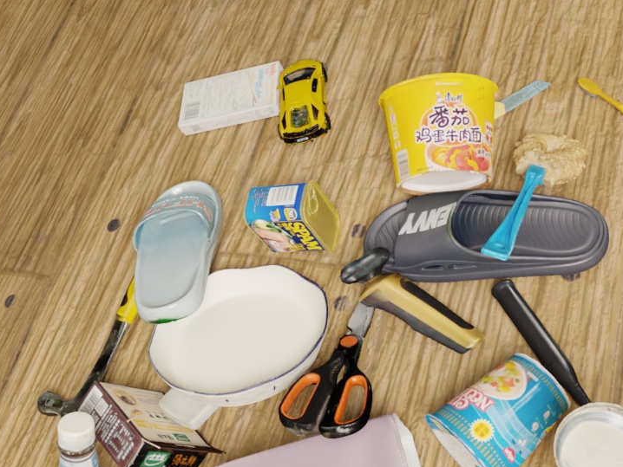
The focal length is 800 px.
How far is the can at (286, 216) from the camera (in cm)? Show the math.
Edges: (244, 215), (339, 215)
Real size across the line of sight ≈ 11.5 cm
Size in pixels = 339 − 244 = 95 px
Depth = focal length × real size ÷ size in pixels = 800 × 11.5 ÷ 95 = 96.8 cm
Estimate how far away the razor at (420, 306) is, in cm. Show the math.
Edges: (356, 259), (463, 353)
Real size across the line of sight ≈ 15.3 cm
Size in pixels = √((463 − 356)² + (353 − 259)²) = 142 px
Depth = focal length × real size ÷ size in pixels = 800 × 15.3 ÷ 142 = 86.2 cm
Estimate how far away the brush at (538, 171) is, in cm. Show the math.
Edges: (577, 140), (480, 252)
Real size across the line of sight ≈ 15.5 cm
Size in pixels = √((577 − 480)² + (252 − 140)²) = 148 px
Depth = focal length × real size ÷ size in pixels = 800 × 15.5 ÷ 148 = 83.8 cm
